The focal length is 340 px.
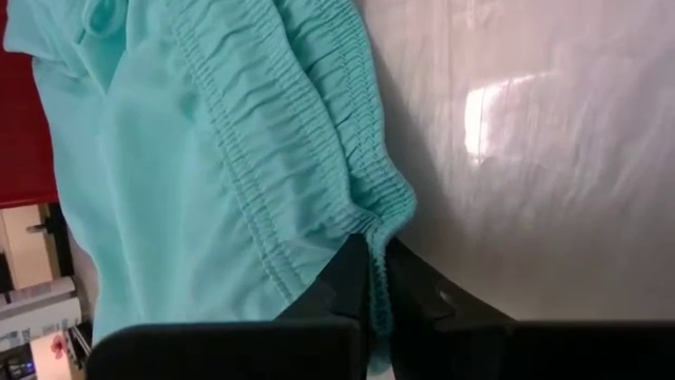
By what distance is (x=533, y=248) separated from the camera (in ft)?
0.34

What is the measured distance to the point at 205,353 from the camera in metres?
0.04

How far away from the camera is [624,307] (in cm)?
9.1

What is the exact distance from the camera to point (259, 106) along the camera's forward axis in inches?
5.15

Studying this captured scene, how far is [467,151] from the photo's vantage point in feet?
0.37

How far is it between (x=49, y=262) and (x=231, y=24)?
1.885ft

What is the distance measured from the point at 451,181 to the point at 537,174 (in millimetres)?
27

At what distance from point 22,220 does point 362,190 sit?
604 millimetres

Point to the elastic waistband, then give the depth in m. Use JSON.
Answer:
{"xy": [363, 201], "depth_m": 0.118}

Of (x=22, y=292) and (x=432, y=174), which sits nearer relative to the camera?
(x=432, y=174)

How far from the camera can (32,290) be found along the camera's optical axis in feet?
1.50

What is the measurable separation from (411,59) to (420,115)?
0.79 inches

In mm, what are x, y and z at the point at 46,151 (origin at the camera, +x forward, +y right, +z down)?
(376, -327, -47)

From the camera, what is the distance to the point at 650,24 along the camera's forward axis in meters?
0.08

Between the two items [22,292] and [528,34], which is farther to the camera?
[22,292]

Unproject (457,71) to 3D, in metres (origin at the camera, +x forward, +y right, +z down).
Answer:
(0.111, 0.038, -0.040)

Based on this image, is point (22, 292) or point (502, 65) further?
point (22, 292)

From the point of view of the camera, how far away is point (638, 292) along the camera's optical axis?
0.09m
